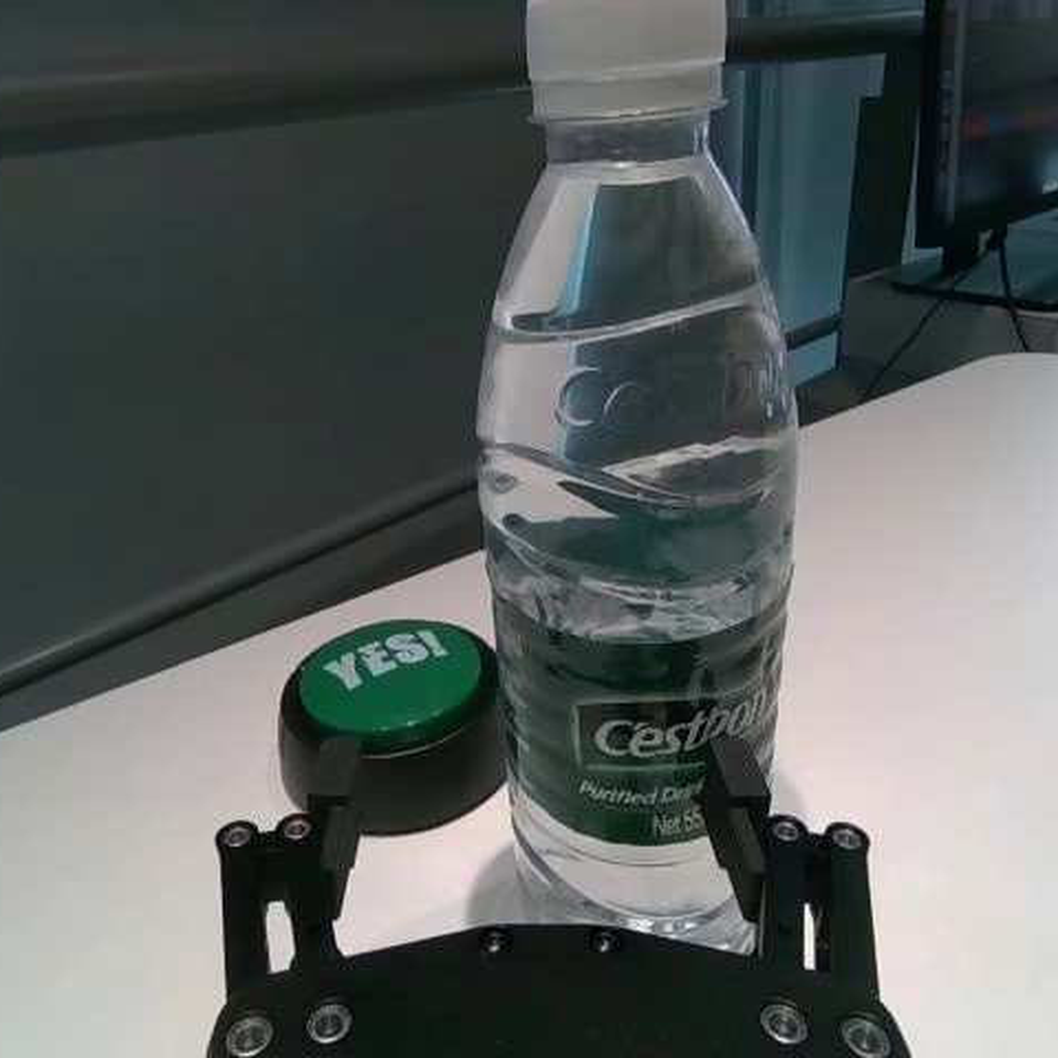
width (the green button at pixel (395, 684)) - 2.4 inches
